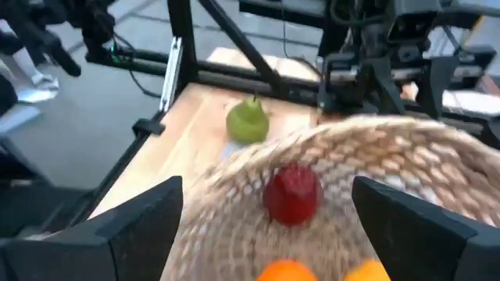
- Give me the width of the red fruit, please.
1) 3.3 centimeters
2) 14.1 centimeters
3) 6.9 centimeters
4) 1.6 centimeters
- 3
